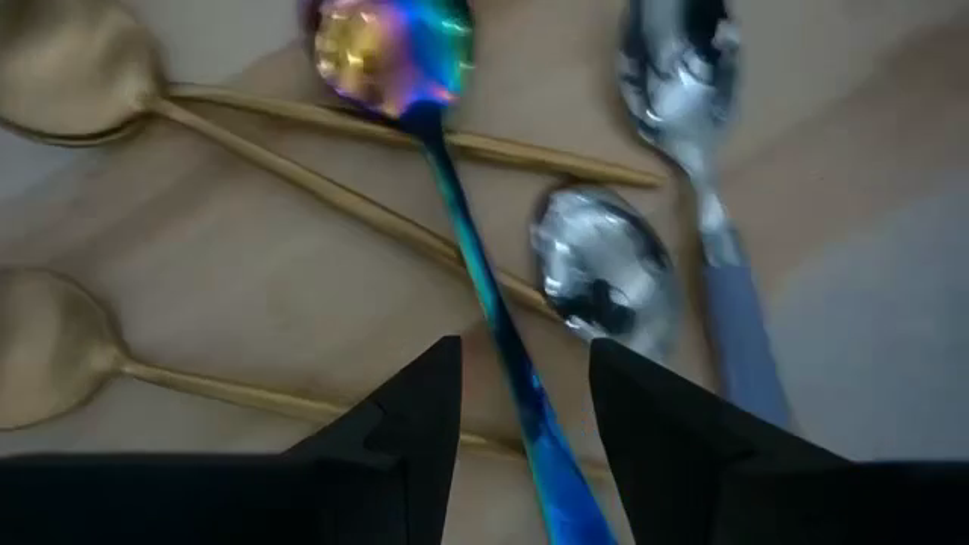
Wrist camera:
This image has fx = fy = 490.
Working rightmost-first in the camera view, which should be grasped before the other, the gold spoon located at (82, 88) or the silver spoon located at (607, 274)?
The silver spoon.
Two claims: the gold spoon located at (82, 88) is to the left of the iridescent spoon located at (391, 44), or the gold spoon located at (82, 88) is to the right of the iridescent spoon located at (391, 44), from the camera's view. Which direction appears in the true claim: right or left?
Left.
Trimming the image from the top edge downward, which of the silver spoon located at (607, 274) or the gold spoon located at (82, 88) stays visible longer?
The silver spoon.
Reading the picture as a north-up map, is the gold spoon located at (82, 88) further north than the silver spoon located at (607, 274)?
Yes.
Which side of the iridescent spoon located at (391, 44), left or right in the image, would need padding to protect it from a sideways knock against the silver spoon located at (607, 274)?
Right.
